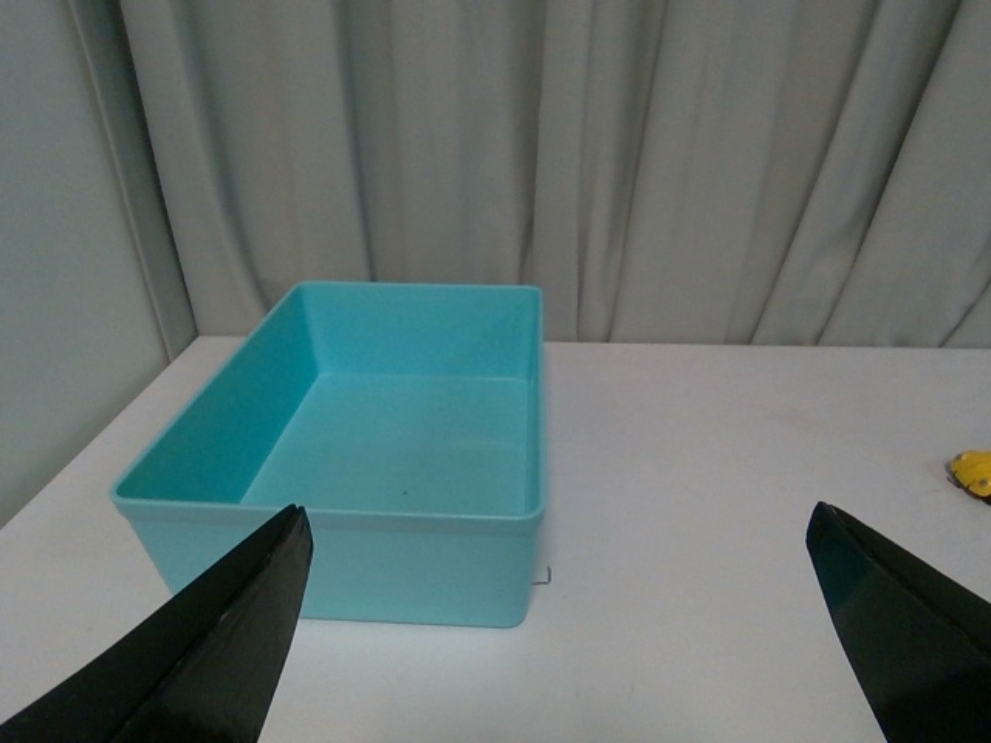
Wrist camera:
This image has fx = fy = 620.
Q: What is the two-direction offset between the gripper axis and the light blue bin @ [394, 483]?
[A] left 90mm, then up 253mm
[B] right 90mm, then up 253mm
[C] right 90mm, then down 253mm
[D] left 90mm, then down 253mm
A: [D]
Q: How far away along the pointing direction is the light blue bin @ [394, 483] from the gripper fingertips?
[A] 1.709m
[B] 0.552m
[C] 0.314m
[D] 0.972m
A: [C]
